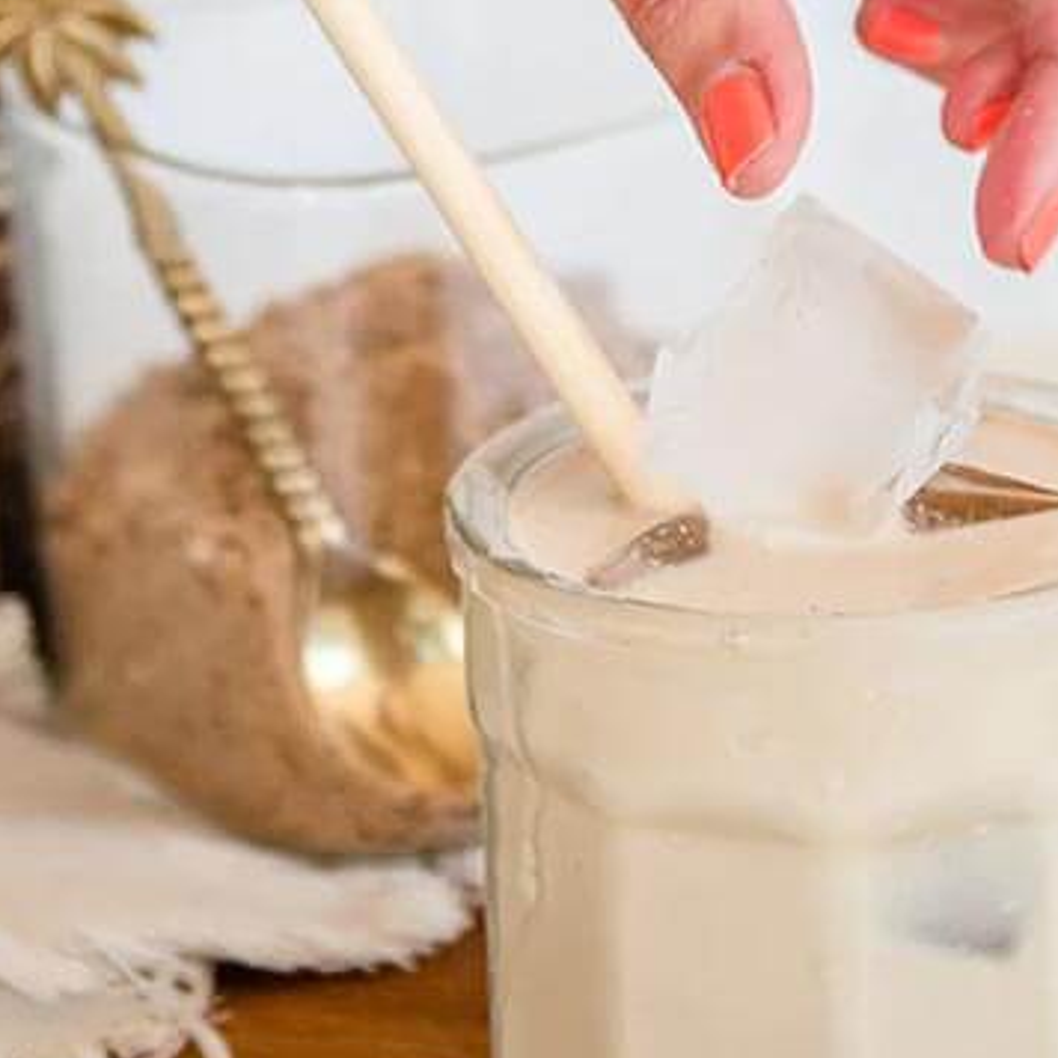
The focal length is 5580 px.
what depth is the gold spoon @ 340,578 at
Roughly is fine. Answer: 0.69 metres
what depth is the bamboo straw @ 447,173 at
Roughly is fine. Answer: 0.60 metres
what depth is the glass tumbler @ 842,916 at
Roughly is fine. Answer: 0.56 metres
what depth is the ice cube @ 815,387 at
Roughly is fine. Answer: 0.58 metres
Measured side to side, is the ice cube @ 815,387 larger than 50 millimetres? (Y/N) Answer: N
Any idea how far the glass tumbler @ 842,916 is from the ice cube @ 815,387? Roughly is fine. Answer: 0.06 metres
